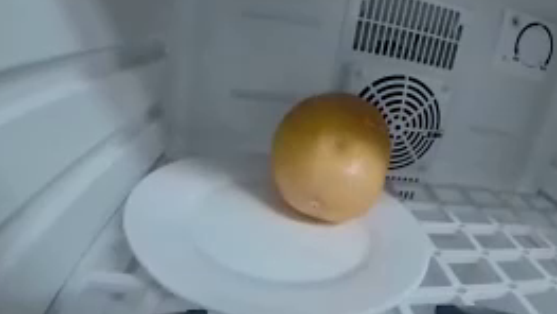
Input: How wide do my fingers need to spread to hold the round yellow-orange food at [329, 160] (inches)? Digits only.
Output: 2.4
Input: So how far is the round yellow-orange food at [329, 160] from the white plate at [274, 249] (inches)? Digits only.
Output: 2.0
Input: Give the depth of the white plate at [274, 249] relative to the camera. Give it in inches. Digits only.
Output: 5.9
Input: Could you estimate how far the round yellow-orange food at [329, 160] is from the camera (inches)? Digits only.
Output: 6.1
